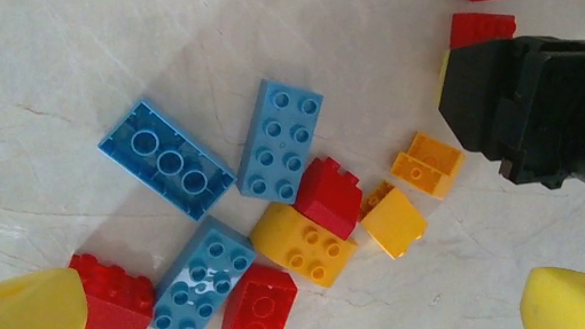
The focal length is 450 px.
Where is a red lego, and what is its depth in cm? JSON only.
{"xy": [118, 297], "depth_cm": 22.6}
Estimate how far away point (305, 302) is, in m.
0.29
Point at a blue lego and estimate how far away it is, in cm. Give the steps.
Position in the image: (287, 109)
Edge pixels: (263, 199), (293, 87)
Apparent size = √((293 - 263)² + (199 - 87)²) = 116 px
True size ≈ 6.2 cm
Distance from the camera = focal length × true size / apparent size = 450 × 6.2 / 116 = 24.1 cm
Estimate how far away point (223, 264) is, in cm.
24.6
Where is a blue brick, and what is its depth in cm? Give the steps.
Position in the image: (154, 149)
Edge pixels: (120, 123), (218, 199)
Apparent size = √((218 - 120)² + (199 - 123)²) = 124 px
True size ≈ 6.2 cm
Distance from the camera = focal length × true size / apparent size = 450 × 6.2 / 124 = 22.5 cm
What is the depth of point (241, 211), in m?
0.27
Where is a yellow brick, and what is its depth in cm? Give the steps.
Position in the image: (287, 237)
Edge pixels: (260, 221), (343, 267)
Apparent size = √((343 - 260)² + (267 - 221)²) = 95 px
True size ≈ 5.8 cm
Distance from the camera = focal length × true size / apparent size = 450 × 5.8 / 95 = 27.5 cm
